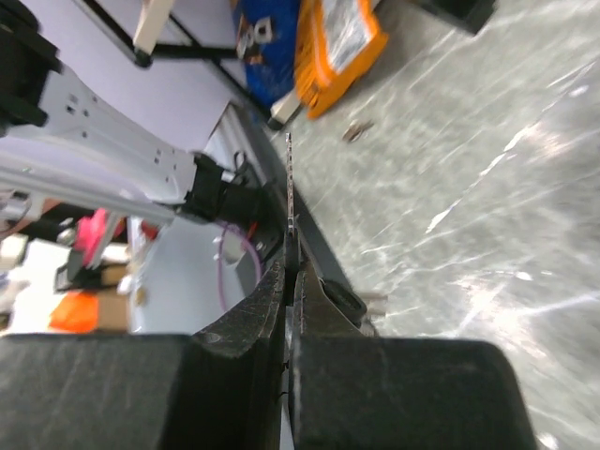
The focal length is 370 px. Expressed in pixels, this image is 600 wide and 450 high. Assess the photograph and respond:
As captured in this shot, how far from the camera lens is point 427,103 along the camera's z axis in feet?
1.236

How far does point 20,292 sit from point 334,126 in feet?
8.922

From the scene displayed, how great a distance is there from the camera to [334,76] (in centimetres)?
43.9

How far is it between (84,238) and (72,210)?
156mm

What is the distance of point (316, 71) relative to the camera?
18.04 inches

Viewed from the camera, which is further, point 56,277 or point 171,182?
point 56,277

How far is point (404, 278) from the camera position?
13.66 inches

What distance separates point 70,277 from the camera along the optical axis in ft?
5.124

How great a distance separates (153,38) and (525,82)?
39.9 centimetres

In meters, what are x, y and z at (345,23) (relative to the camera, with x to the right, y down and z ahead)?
(0.043, -0.220, 0.405)

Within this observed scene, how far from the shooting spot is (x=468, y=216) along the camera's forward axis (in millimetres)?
314

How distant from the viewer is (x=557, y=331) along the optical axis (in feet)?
0.804

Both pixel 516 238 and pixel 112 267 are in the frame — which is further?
pixel 112 267

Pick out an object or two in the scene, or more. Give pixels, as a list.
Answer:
- key (291, 187)

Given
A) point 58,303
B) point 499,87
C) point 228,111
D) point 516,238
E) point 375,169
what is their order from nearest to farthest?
point 516,238, point 499,87, point 375,169, point 228,111, point 58,303

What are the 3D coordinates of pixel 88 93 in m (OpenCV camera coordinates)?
(-0.192, -0.114, 0.321)

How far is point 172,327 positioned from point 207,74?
0.502 meters

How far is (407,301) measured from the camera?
33.9 centimetres
